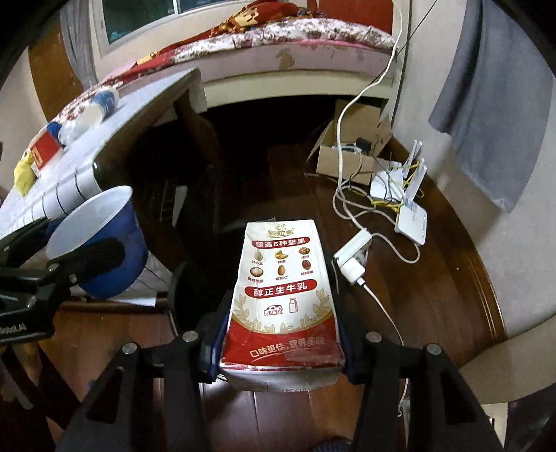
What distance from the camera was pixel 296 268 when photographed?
117 millimetres

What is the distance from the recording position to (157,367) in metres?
0.061

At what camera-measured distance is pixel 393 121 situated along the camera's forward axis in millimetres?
744

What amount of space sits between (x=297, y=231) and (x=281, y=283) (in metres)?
0.045

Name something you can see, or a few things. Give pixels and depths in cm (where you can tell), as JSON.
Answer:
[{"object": "bed", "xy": [295, 52]}, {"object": "box", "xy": [351, 156], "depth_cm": 64.1}, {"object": "carton", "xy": [283, 296], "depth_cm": 10.3}]

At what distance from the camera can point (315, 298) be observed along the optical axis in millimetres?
99

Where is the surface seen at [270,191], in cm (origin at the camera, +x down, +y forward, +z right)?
(-16.4, 71.8, -3.3)

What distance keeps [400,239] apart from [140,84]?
0.985 meters

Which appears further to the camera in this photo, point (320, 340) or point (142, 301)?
point (142, 301)

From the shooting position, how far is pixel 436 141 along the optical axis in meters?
0.533

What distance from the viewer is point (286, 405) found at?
36.1cm

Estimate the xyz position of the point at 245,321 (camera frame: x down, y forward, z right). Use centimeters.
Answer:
(3.7, 9.1, -1.6)

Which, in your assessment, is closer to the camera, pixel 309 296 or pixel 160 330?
pixel 309 296

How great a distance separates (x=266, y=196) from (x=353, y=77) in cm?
55.4

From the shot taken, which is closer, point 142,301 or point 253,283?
point 253,283

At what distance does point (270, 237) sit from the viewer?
14.1cm

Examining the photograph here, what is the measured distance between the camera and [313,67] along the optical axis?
1.762ft

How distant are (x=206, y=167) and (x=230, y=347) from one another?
0.713m
